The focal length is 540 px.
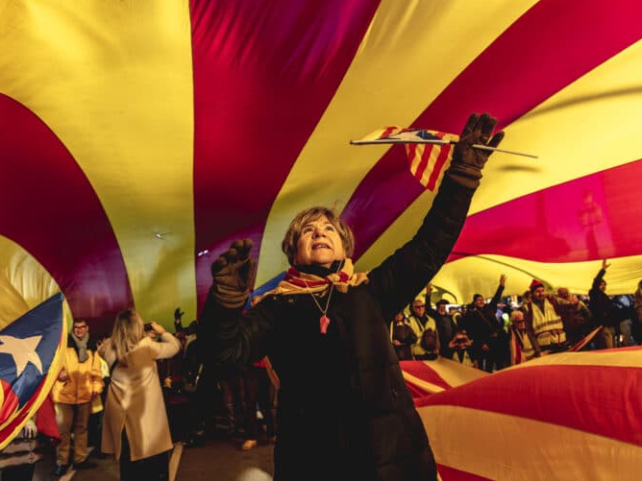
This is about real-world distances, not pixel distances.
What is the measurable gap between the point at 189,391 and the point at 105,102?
13.9ft

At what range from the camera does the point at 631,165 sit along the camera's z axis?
3677mm

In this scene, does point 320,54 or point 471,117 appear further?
point 320,54

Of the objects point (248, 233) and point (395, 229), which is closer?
point (248, 233)

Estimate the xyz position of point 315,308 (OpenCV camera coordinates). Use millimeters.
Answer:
(-14, 187, 1471)

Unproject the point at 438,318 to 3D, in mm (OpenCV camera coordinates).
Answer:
(1390, 919, 6297)

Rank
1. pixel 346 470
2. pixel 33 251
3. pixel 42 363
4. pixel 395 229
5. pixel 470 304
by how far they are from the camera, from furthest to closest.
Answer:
pixel 470 304 > pixel 395 229 > pixel 33 251 > pixel 42 363 > pixel 346 470

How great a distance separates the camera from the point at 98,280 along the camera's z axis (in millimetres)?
3826

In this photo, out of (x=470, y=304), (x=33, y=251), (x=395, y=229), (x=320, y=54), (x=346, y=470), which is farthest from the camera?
(x=470, y=304)

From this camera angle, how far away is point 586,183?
153 inches

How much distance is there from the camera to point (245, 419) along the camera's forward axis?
572 centimetres

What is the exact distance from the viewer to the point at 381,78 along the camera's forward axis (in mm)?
3136

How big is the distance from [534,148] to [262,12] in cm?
222

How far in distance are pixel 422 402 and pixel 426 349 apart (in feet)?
11.2

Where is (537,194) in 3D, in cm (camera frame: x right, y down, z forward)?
(170, -36, 416)

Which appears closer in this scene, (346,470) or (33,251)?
(346,470)

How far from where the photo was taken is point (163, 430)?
3487 mm

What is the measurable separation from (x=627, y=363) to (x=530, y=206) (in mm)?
2334

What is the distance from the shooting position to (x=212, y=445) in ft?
18.2

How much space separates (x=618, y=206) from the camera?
3.76 meters

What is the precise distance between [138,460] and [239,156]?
1.97 metres

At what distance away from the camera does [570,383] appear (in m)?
2.09

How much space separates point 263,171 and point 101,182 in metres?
0.98
